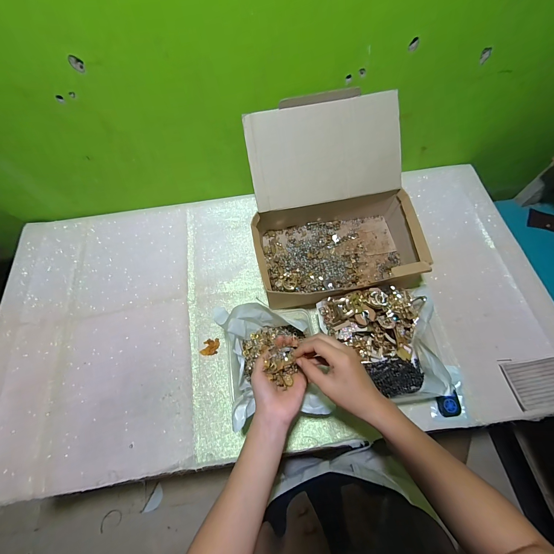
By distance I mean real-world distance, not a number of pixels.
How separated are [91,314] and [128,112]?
16.82 inches

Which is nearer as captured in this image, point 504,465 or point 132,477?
point 132,477

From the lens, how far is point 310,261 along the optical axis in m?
0.64

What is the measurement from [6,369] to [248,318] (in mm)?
510

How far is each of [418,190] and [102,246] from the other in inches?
31.80

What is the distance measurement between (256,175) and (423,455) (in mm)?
525

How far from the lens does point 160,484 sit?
3.480 ft

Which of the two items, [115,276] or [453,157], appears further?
[453,157]

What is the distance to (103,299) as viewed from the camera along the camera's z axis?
24.80 inches

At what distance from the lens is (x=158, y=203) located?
2.349 ft

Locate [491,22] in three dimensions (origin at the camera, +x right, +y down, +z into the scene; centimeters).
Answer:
(36.3, -43.1, 46.3)

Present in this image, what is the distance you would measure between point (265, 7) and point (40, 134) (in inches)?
18.76

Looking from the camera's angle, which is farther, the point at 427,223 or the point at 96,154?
the point at 427,223

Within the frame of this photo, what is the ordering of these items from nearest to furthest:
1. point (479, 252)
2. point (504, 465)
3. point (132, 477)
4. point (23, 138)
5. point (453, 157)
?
point (132, 477), point (23, 138), point (479, 252), point (453, 157), point (504, 465)

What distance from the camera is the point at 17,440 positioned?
20.04 inches

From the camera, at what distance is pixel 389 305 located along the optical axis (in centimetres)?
49.9

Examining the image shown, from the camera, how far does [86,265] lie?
65.9cm

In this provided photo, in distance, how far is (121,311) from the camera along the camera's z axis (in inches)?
24.37

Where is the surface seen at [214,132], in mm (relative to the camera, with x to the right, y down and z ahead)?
(-130, -300, 567)

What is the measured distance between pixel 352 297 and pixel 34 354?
65.8cm

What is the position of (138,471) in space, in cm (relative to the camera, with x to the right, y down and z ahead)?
(-24.4, 34.3, 48.3)

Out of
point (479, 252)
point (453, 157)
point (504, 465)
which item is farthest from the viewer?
point (504, 465)

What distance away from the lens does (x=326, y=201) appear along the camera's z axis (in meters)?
0.60
